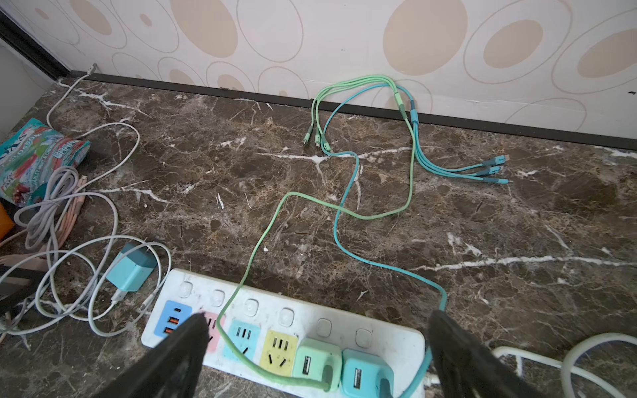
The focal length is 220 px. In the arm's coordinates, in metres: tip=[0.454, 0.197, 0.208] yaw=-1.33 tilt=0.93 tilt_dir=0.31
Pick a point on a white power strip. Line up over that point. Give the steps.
White power strip: at (389, 339)
Spot straight below the gripper: (330, 318)
Error right in the image: about 0.059 m
Error up in the image: about -0.019 m
Image right, in the arm's axes = (cos(yaw), sin(yaw)) = (cos(-1.33), sin(-1.33)) = (0.238, -0.971)
Image up, in the arm's axes = (-sin(yaw), cos(yaw)) = (0.971, 0.238)
Move = error right * image right + error up * image up = 0.059 * (0.238, -0.971) + (-0.019) * (0.971, 0.238) = (-0.004, -0.062) m
Target = tip + move = (0.454, 0.197) + (-0.004, -0.062) = (0.450, 0.135) m
Distance to move = sqrt((-0.004)^2 + (-0.062)^2) = 0.062 m
Lined up to begin with (within 0.02 m)? 0.062 >= 0.02, so no
